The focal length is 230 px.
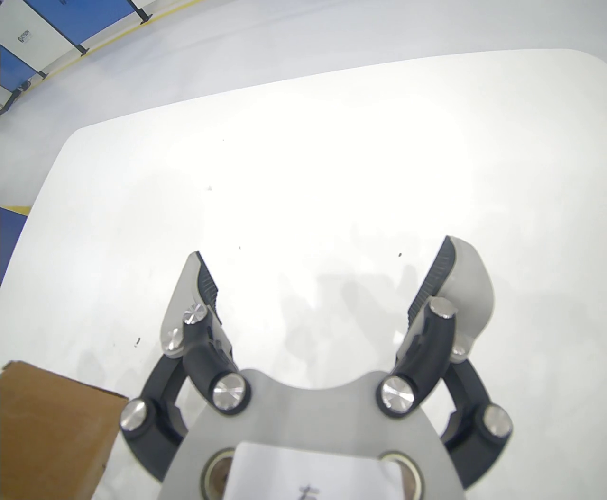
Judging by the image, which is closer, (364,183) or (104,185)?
(364,183)

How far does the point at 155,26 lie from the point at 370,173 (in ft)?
11.82

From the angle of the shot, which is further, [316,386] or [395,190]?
[395,190]

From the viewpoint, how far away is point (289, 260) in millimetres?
237

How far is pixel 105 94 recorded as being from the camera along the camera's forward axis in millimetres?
2103

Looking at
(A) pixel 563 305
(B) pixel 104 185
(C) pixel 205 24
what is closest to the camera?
(A) pixel 563 305

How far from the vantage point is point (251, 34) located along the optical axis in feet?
5.50

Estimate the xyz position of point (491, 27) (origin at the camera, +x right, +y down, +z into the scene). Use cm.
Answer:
(92.6, -107.5, 108.0)

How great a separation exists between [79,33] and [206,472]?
482.4 cm

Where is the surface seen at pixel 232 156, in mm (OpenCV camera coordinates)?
(-106, -112, 312)

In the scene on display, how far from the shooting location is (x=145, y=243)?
0.31 m

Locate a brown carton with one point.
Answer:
(51, 417)

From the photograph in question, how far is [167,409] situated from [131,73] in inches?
123.67

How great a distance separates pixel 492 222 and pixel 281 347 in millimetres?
218

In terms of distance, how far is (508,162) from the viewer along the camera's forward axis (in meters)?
0.21

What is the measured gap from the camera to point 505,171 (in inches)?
8.08

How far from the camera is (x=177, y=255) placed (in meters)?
0.28

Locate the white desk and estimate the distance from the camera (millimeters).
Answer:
(333,141), 272 millimeters

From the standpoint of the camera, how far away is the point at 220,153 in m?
0.32
